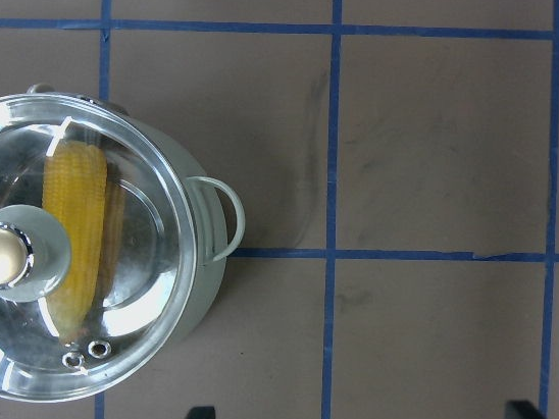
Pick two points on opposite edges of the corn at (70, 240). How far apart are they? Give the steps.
Actual size ≈ 16.9 cm
Endpoints: (64, 343), (77, 142)
Size in the image = sqrt((77 - 64)^2 + (343 - 142)^2) = 201 px
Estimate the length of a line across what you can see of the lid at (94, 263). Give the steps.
Actual size ≈ 22.4 cm
Endpoints: (94, 104), (94, 391)
Size in the image = 391 - 104 = 287 px
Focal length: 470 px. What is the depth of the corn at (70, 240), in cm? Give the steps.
Distance from the camera = focal length * actual size / size in the image = 470 * 16.9 / 201 = 39.5 cm
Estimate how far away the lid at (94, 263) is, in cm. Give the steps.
Distance from the camera = focal length * actual size / size in the image = 470 * 22.4 / 287 = 36.7 cm
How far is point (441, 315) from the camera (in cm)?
50.7
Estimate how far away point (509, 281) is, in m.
0.507
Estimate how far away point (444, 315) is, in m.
0.507
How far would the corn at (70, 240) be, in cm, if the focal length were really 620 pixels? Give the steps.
Distance from the camera = focal length * actual size / size in the image = 620 * 16.9 / 201 = 52.1 cm
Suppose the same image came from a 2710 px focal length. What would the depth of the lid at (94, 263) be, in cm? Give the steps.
Distance from the camera = focal length * actual size / size in the image = 2710 * 22.4 / 287 = 211.5 cm
